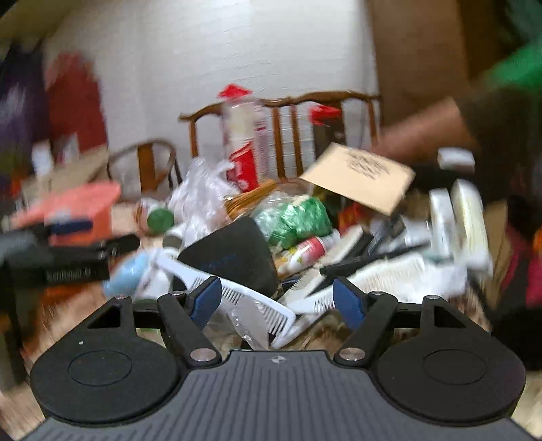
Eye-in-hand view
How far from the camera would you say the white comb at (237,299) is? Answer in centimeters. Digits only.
17.2
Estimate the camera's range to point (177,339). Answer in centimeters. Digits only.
6.2
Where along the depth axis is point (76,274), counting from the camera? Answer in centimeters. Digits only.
12.1
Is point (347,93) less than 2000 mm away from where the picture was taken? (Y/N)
Y
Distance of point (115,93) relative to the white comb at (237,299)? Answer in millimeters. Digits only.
1763
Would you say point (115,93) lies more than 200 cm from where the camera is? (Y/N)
N
